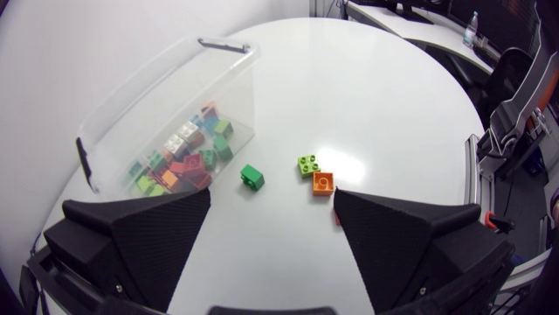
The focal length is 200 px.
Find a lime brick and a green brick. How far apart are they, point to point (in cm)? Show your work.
Lime brick: pixel (307, 164), depth: about 31.8 cm
Green brick: pixel (253, 178), depth: about 29.9 cm
Offset across the image: about 8.9 cm
Depth offset = 31.8 - 29.9 = 1.9 cm
Straight-line distance = sqrt(offset across the image^2 + depth offset^2) = sqrt(8.9^2 + 1.9^2) = 9.1 cm
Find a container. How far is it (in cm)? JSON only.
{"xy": [140, 104], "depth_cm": 29.2}
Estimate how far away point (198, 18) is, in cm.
57.2
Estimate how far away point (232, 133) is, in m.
0.316
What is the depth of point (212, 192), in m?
0.323
